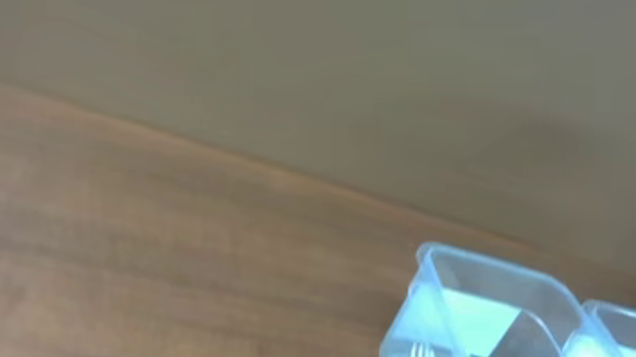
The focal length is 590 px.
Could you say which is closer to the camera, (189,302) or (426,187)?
(189,302)

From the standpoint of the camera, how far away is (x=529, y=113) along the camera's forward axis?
651 millimetres

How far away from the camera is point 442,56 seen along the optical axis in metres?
0.61

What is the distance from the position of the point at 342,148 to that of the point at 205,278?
0.860 feet

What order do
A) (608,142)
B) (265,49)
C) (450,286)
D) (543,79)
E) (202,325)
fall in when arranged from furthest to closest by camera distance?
(608,142), (543,79), (265,49), (450,286), (202,325)

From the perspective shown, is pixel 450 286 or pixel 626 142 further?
pixel 626 142

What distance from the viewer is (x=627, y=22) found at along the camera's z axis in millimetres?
605

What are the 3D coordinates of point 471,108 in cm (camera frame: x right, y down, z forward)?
(16.5, -7.5, 64.4)

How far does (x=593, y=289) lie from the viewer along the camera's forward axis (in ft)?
2.31

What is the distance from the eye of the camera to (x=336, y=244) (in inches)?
22.43

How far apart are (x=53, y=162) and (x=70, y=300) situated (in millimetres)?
171

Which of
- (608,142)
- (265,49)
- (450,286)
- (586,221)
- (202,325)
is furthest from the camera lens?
(586,221)

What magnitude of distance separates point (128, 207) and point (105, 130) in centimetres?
13.2

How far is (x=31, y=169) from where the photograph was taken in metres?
0.48

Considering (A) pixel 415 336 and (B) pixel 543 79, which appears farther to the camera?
(B) pixel 543 79

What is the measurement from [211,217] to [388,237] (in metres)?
0.20

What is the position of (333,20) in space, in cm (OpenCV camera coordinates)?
(1.4, -15.5, 58.3)

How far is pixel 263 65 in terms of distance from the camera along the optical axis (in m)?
0.60

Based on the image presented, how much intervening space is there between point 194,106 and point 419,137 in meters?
0.25

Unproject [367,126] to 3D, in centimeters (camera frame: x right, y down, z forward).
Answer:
(5.3, -5.6, 64.5)

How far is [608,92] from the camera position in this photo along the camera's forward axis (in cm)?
64.5

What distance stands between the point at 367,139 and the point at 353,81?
2.75 inches

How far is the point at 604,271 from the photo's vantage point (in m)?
0.77
